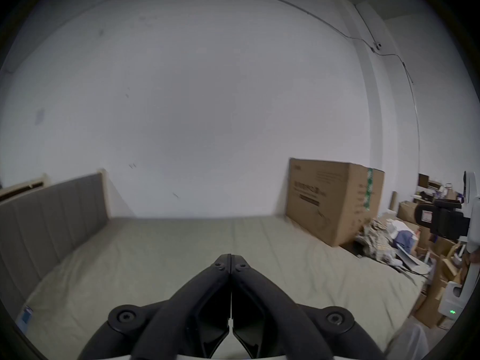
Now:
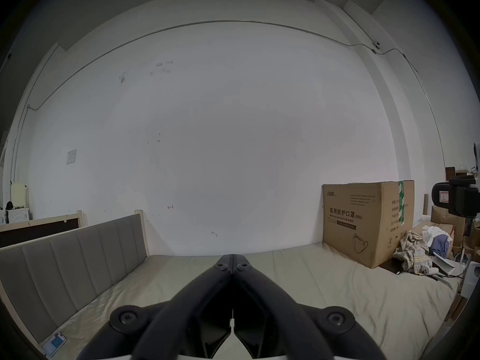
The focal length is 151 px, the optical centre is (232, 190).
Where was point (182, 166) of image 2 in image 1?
[148, 123]
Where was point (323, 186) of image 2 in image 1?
[291, 159]
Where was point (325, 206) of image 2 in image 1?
[290, 179]
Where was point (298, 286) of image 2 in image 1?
[256, 254]
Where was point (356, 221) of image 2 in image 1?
[320, 198]
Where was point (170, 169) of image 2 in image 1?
[135, 126]
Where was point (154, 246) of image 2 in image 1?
[115, 208]
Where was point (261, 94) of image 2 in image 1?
[242, 60]
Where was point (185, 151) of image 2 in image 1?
[153, 108]
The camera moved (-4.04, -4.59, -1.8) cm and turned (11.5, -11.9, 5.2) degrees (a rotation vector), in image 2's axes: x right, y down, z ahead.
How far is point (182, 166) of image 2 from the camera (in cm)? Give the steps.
Match in image 1: (148, 123)
Lens distortion: too large to triangulate
Estimated depth ≈ 112.0 cm
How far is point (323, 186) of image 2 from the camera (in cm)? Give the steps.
Match in image 1: (291, 159)
Lens distortion: too large to triangulate
Estimated depth ≈ 113.1 cm
